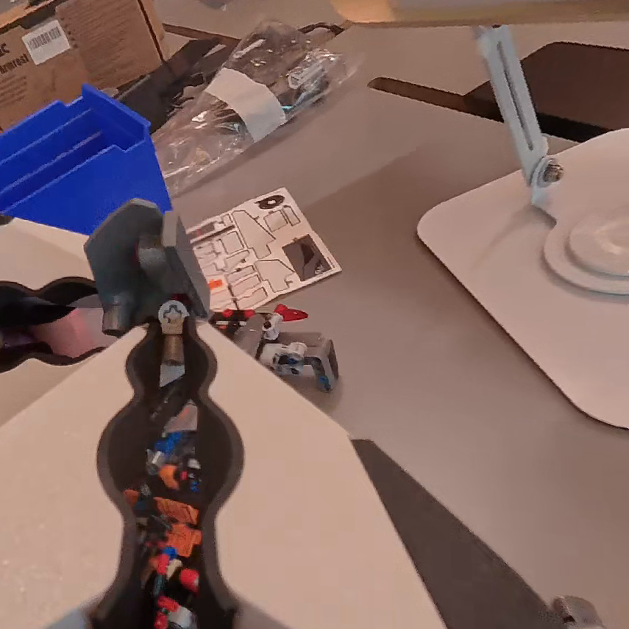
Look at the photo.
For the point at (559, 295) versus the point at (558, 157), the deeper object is the point at (558, 157).
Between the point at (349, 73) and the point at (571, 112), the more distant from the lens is the point at (349, 73).
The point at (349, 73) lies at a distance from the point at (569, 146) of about 25.7 centimeters.
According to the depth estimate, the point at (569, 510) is 28.8 centimeters from the camera.
